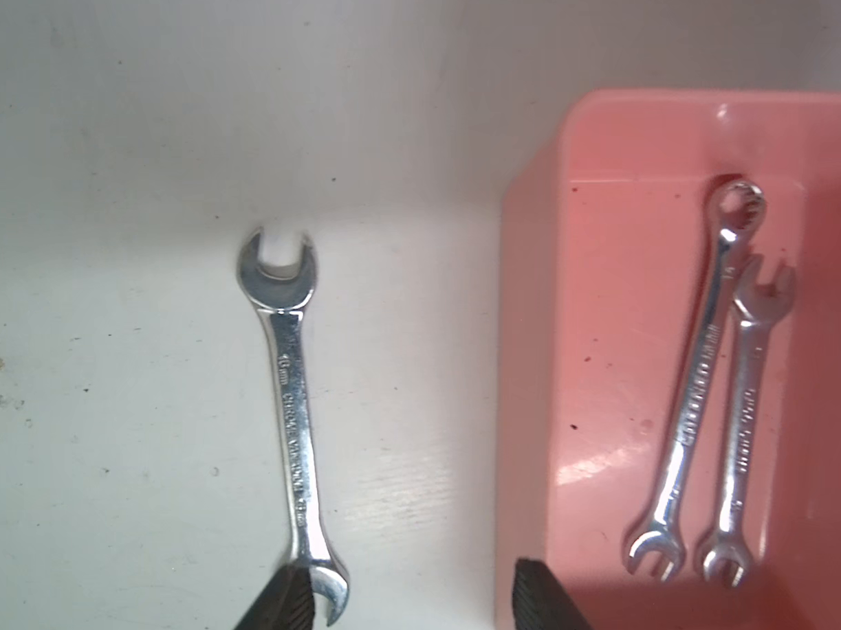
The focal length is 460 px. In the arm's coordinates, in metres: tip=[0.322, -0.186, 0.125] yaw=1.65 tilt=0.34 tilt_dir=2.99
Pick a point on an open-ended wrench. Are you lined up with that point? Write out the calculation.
Open-ended wrench: at (746, 431)
Where the gripper would land: (398, 402)
Gap right in the image: about 0.164 m
Gap up in the image: about -0.016 m
Image right, in the arm's axes = (cos(yaw), sin(yaw)) = (cos(1.65), sin(1.65)) = (-0.079, 0.997)
Image up, in the arm's axes = (-sin(yaw), cos(yaw)) = (-0.997, -0.079)
Move = gap right * image right + gap up * image up = 0.164 * (-0.079, 0.997) + (-0.016) * (-0.997, -0.079) = (0.003, 0.165) m
New position = tip + move = (0.322, -0.186) + (0.003, 0.165) = (0.325, -0.021) m
Length of the move = sqrt(0.003^2 + 0.165^2) = 0.165 m
Lined up (within 0.02 m)? 0.165 >= 0.02, so no
